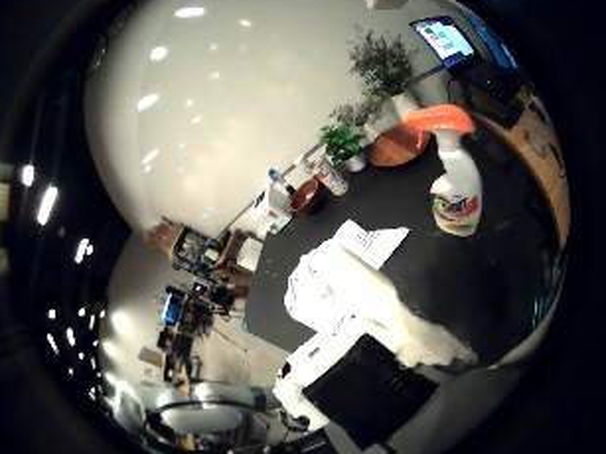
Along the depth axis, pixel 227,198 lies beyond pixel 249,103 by 664 mm.
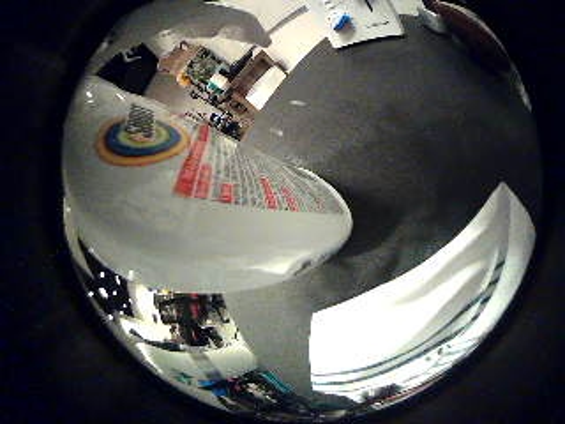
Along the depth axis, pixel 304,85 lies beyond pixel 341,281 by 141 mm.
